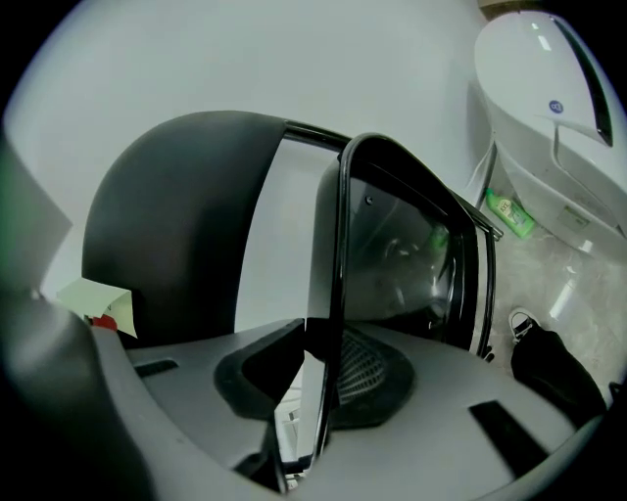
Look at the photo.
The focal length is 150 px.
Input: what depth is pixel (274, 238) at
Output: 22.9 centimeters or so.
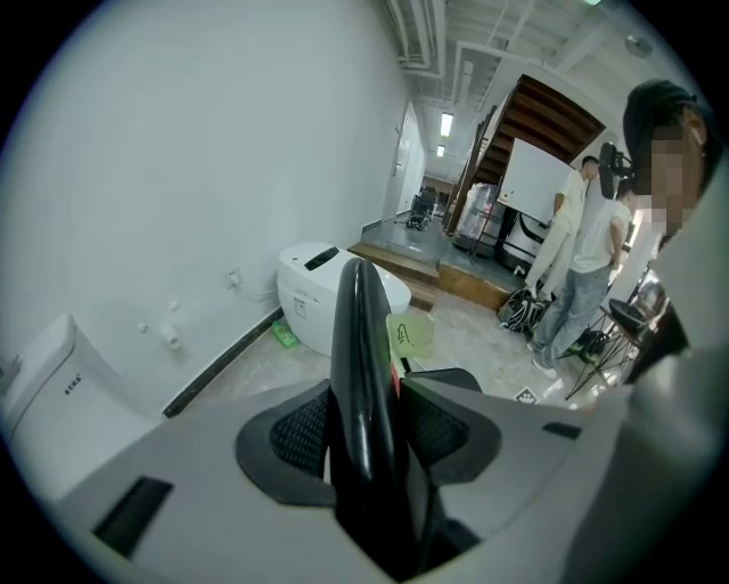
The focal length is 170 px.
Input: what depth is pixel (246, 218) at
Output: 64.6 centimeters or so.
